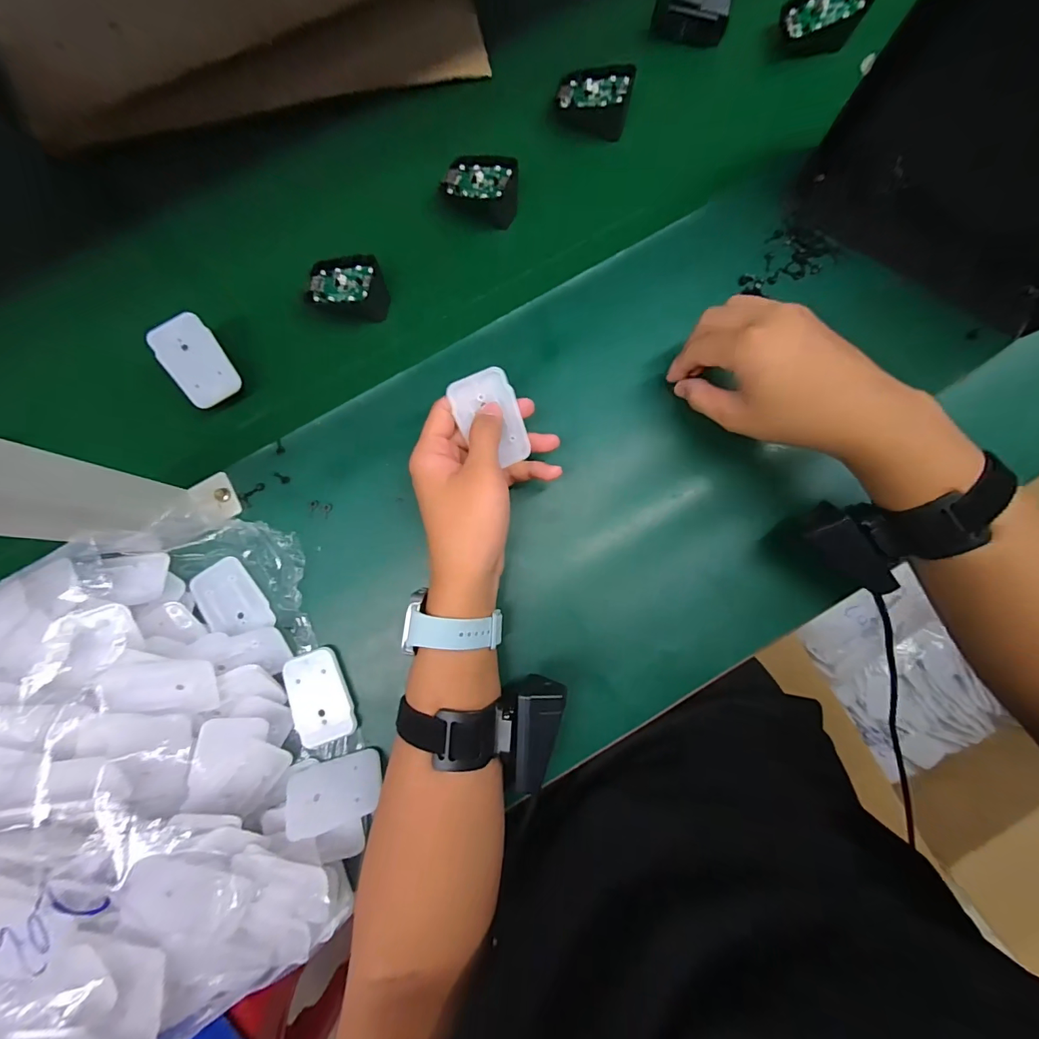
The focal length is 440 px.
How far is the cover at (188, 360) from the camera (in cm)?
35.7
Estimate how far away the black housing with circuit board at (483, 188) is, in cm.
38.4
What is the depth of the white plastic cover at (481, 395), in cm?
31.8
